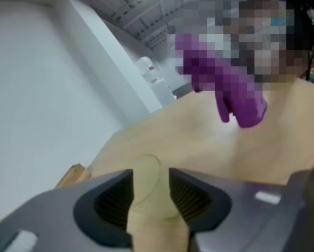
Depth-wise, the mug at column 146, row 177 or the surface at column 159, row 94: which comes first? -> The mug at column 146, row 177 is closest.
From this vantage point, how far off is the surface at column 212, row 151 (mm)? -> Roughly 200 mm from the viewpoint.
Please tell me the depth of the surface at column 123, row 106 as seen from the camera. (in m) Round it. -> Close to 0.95 m.
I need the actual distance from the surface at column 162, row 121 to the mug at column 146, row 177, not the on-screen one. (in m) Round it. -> I get 0.26 m.
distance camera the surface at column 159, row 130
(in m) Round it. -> I'd say 0.39 m.
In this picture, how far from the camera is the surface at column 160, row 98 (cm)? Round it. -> Depth: 153 cm.
